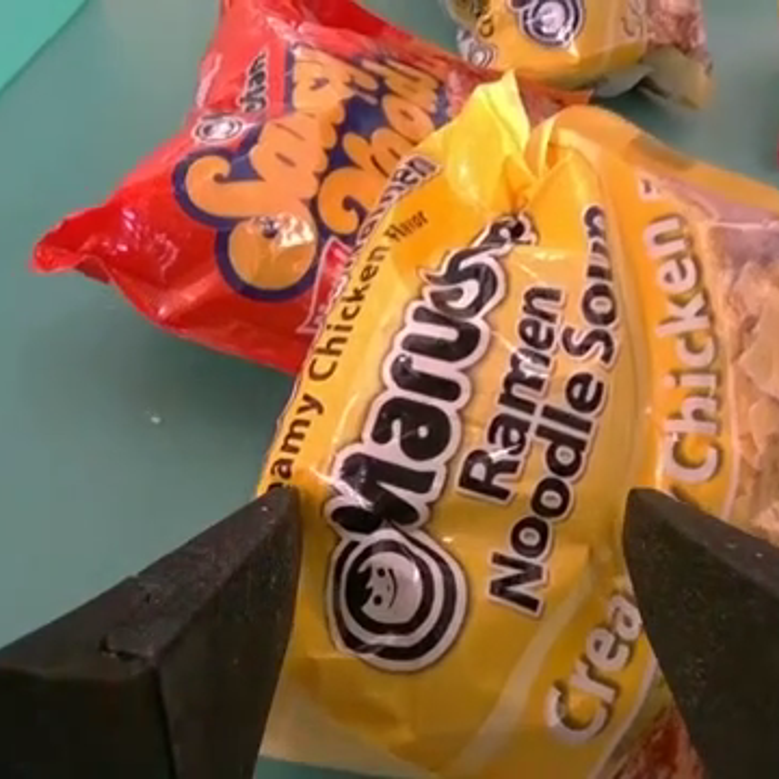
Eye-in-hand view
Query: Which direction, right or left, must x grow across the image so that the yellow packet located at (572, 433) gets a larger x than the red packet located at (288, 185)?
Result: right
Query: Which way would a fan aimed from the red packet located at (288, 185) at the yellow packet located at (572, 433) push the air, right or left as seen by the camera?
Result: right
